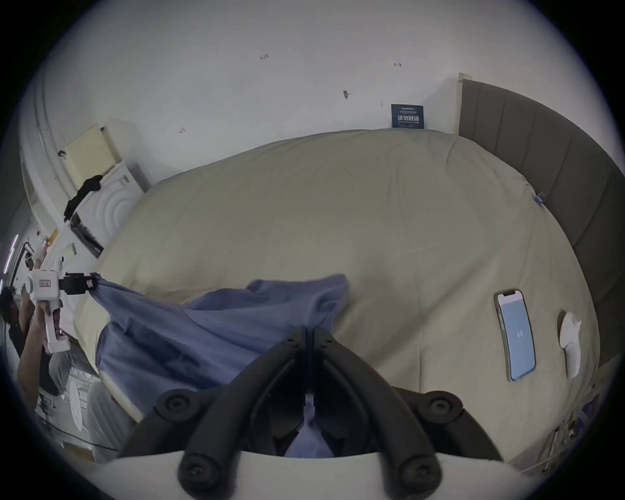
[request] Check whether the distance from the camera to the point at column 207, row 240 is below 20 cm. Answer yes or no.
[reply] no
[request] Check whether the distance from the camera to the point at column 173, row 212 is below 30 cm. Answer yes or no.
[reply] no
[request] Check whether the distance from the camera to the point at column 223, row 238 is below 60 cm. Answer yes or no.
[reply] yes
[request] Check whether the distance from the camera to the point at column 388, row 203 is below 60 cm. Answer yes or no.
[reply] yes
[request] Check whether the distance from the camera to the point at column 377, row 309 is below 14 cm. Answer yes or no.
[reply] no
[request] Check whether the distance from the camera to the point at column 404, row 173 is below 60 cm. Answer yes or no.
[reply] yes
